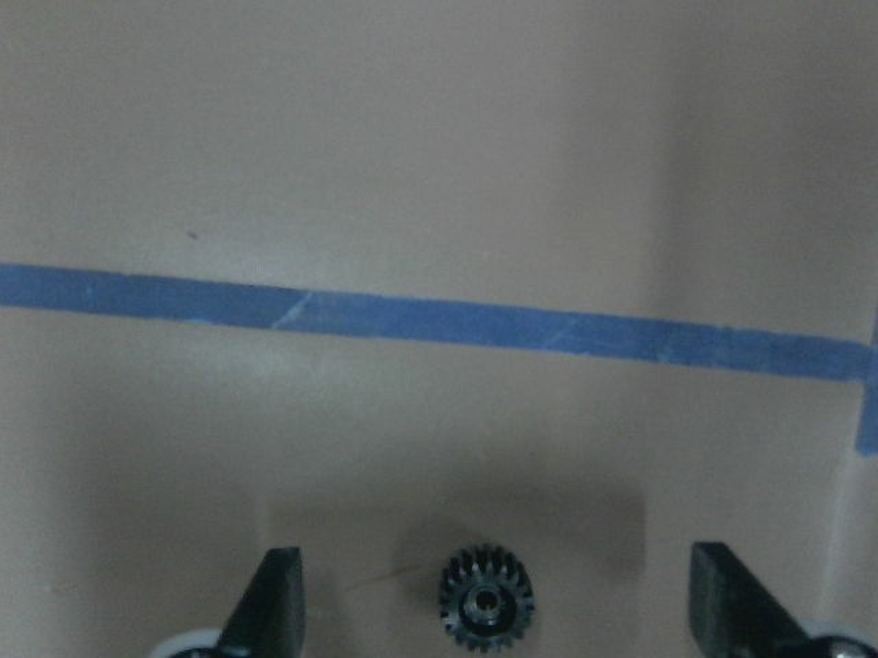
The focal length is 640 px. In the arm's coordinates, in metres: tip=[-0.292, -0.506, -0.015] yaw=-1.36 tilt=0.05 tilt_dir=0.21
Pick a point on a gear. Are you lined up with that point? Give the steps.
Gear: pixel (487, 603)
Going straight down, the gripper lands at: (492, 559)
Error right in the image ≈ -0.002 m
Error up in the image ≈ -0.007 m
Image right, in the arm's axes = (cos(yaw), sin(yaw)) = (cos(-1.36), sin(-1.36)) = (0.209, -0.978)
Image up, in the arm's axes = (-sin(yaw), cos(yaw)) = (0.978, 0.209)
Move = error right × image right + error up × image up = -0.002 × (0.209, -0.978) + (-0.007) × (0.978, 0.209) = (-0.007, 0.000) m
New position = tip + move = (-0.292, -0.506) + (-0.007, 0.000) = (-0.299, -0.506) m
Length of the move = √((-0.007)² + 0.000²) = 0.007 m
Lined up (within 0.02 m)? 0.007 < 0.02, so yes
